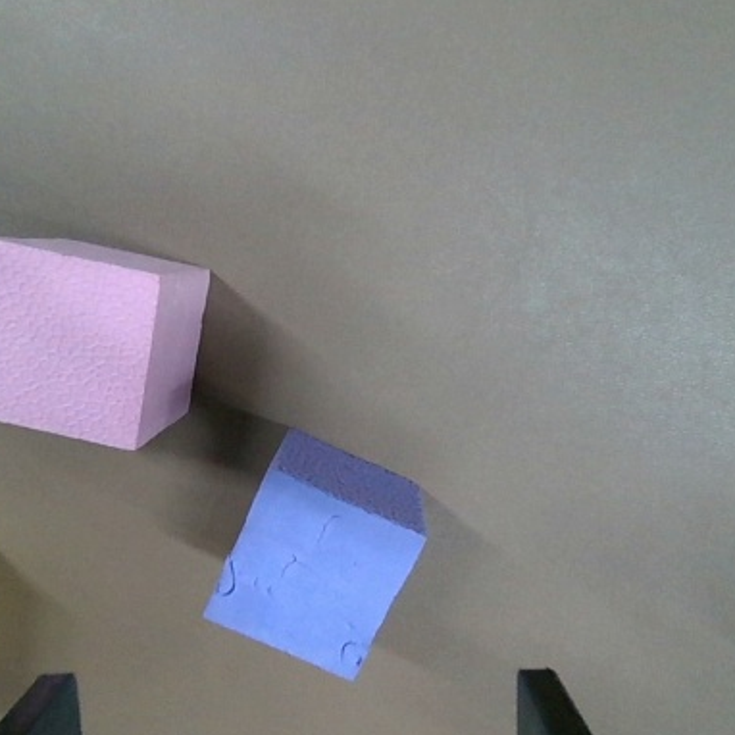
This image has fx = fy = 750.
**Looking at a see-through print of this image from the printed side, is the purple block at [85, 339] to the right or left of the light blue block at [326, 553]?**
left

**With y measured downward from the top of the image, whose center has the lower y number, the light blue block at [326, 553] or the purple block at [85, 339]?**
the purple block

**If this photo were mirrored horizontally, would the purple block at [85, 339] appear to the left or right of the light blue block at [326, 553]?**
right

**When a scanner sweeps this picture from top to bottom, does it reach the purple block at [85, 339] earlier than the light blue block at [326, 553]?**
yes

